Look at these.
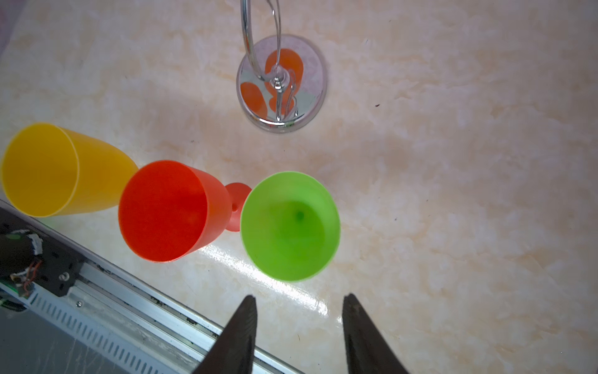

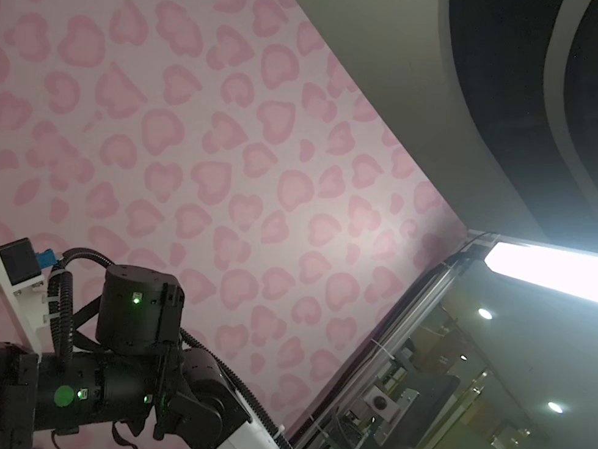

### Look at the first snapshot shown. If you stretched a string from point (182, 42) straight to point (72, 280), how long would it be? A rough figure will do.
17 inches

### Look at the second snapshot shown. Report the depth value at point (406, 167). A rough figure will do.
34 inches

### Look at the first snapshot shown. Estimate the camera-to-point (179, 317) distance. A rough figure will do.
14 inches

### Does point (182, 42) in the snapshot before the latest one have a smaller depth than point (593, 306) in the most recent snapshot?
yes

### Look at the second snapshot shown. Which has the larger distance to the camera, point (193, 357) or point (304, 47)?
point (304, 47)

